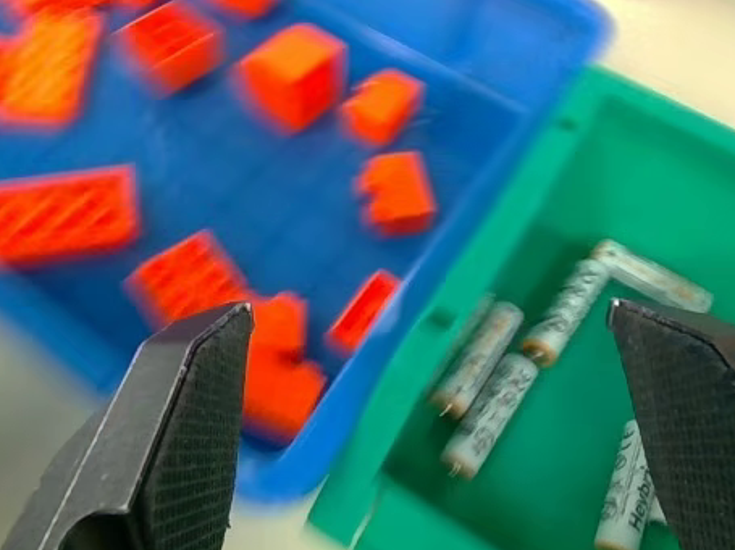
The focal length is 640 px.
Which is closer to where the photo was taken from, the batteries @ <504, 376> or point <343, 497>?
point <343, 497>

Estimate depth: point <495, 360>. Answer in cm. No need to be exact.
24 centimetres

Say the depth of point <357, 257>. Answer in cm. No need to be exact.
26 centimetres

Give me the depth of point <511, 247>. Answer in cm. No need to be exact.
19 centimetres

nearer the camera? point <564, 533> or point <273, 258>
point <564, 533>

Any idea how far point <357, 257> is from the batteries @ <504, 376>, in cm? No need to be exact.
7 centimetres

